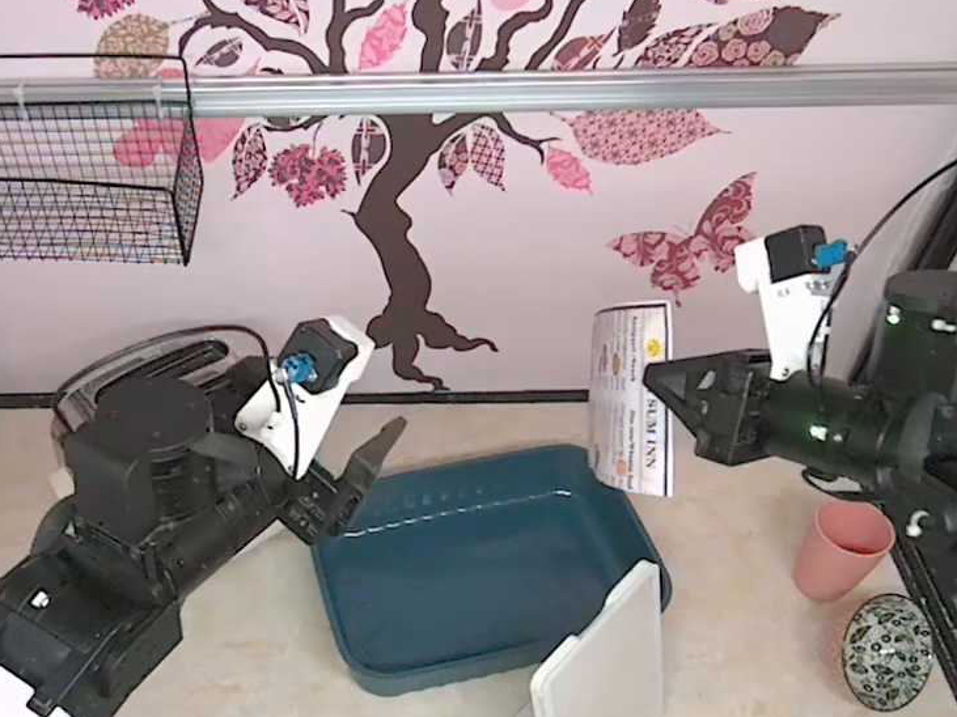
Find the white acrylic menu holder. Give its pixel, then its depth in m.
(606, 679), 0.891 m
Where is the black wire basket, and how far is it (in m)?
(102, 181), 0.817 m
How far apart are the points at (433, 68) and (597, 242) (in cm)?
30.2
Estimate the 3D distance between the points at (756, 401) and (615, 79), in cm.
51.9
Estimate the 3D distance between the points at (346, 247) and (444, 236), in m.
0.116
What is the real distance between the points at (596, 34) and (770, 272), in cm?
46.0
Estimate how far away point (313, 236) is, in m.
1.114
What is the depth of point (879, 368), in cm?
52.9
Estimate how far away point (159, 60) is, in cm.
93.3
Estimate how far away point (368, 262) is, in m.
1.132
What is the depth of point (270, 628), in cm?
102.9
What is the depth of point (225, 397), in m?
0.569
